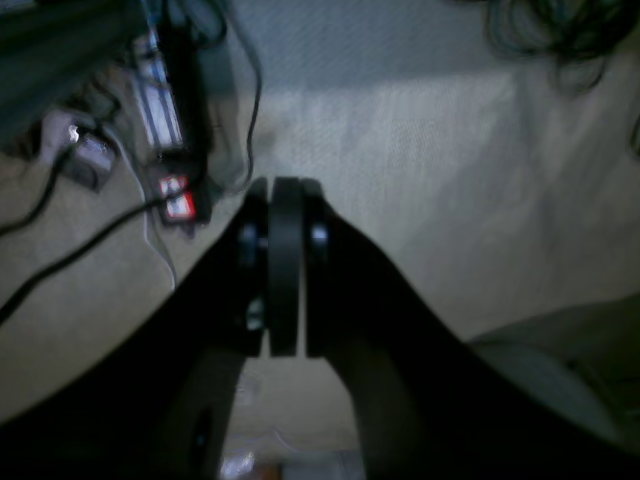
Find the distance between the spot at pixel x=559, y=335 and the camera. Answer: 1153 mm
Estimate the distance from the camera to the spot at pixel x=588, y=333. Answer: 1172 mm
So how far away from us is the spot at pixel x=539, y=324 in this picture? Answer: 1106 mm
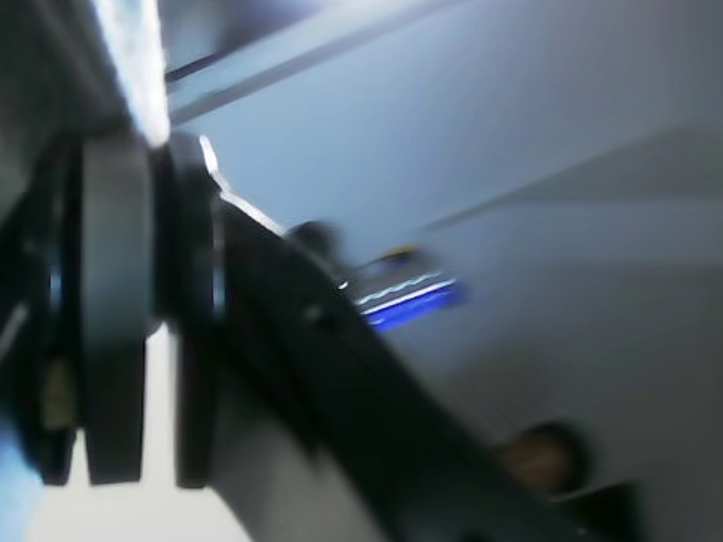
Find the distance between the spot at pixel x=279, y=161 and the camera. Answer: 2685 mm
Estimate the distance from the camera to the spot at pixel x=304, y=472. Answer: 73 mm
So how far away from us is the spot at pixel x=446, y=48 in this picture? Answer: 2756 mm
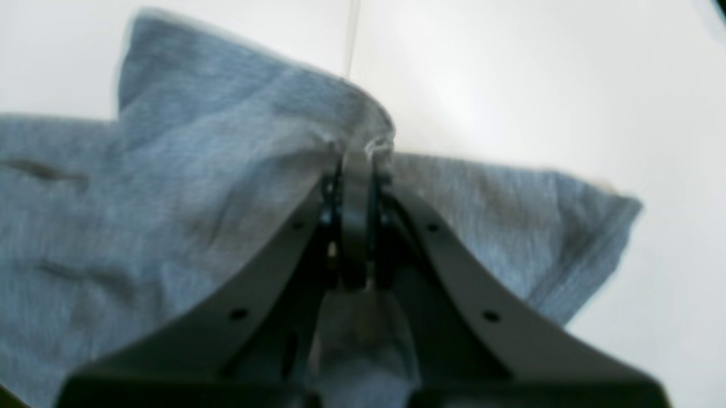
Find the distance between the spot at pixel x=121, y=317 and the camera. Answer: 160 mm
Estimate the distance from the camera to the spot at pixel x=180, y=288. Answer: 156 mm
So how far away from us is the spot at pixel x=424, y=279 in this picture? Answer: 74 mm
